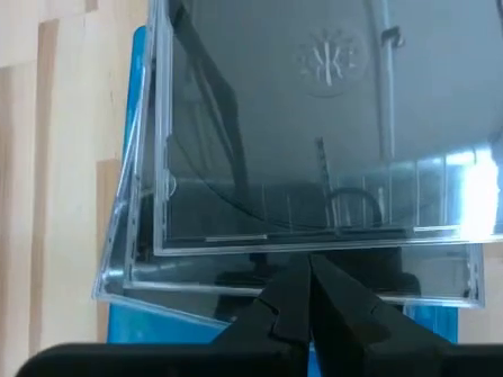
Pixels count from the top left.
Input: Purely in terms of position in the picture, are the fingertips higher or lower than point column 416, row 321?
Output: higher
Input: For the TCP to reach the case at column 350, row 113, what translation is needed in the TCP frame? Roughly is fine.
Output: right 1 centimetre, then up 4 centimetres, then forward 2 centimetres
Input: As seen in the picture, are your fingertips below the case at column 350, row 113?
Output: yes
